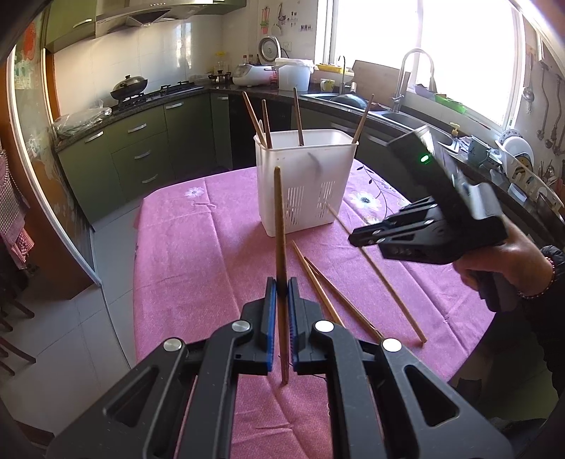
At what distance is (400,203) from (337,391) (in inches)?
19.31

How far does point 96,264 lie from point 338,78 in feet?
6.730

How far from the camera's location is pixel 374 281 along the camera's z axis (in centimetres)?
30.0

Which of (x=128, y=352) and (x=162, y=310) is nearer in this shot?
(x=162, y=310)

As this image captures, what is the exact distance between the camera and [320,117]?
0.892 meters

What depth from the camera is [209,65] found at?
1.654 metres

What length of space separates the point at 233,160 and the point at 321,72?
3.193 ft

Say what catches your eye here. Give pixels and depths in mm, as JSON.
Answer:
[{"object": "slotted plastic utensil basket", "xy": [300, 184], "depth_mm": 296}]

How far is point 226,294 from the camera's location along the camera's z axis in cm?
27.9

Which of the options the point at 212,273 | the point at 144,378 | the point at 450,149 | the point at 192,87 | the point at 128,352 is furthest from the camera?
the point at 192,87

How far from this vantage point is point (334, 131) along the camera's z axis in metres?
0.315

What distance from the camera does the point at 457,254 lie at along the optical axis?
12.5cm

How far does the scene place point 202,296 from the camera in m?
0.274

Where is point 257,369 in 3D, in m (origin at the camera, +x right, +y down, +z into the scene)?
(-0.008, 0.049, 0.066)

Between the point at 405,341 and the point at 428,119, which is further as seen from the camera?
the point at 428,119

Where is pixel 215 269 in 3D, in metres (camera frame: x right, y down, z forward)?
(-0.095, 0.056, 0.308)

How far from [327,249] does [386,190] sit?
265 mm

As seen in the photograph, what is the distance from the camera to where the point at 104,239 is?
1243 millimetres
